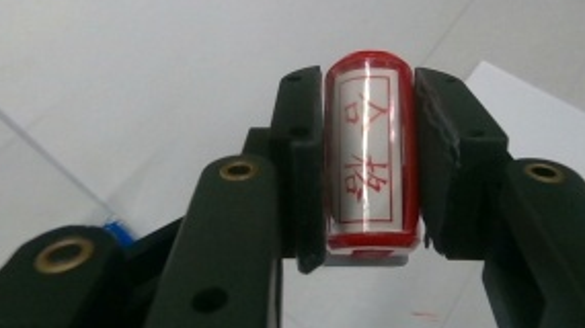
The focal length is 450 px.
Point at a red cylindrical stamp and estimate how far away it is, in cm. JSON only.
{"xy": [368, 80], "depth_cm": 10.6}
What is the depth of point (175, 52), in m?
0.305
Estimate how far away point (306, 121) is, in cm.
8.9
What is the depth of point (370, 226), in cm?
9.7
